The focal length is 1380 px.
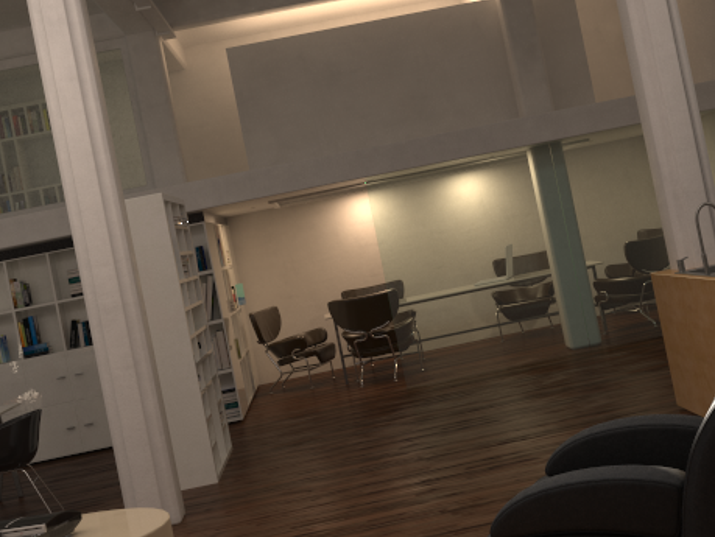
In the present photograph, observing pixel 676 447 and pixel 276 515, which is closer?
pixel 676 447

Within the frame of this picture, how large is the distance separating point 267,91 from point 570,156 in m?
4.05

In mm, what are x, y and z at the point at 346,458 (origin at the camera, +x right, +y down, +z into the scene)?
(-95, 1718, 12657)

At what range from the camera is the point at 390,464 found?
11.8m

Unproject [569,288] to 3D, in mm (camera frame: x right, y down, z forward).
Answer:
(2626, 248, 17063)

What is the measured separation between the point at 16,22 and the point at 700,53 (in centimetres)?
869

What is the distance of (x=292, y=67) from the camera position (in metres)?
18.0

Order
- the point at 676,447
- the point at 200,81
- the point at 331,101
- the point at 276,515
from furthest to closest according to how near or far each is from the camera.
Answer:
1. the point at 200,81
2. the point at 331,101
3. the point at 276,515
4. the point at 676,447

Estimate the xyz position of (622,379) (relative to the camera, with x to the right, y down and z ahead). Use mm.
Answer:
(2704, 1126, 14090)

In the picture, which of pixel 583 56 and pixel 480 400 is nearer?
pixel 480 400

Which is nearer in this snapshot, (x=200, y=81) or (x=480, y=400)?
(x=480, y=400)

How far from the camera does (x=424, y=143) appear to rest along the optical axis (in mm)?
16568

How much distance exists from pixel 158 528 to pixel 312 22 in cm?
1430

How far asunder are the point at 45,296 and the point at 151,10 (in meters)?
3.97

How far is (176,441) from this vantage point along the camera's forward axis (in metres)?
12.8

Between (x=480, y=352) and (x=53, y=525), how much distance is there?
960 cm

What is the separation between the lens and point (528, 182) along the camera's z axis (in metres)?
17.0

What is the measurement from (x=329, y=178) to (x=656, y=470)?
11166 mm

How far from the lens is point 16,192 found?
57.5 ft

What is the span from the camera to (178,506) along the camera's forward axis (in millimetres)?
11159

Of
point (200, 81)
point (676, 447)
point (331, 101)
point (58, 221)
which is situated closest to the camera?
point (676, 447)

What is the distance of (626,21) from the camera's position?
11.3m

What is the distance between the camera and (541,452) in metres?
11.0
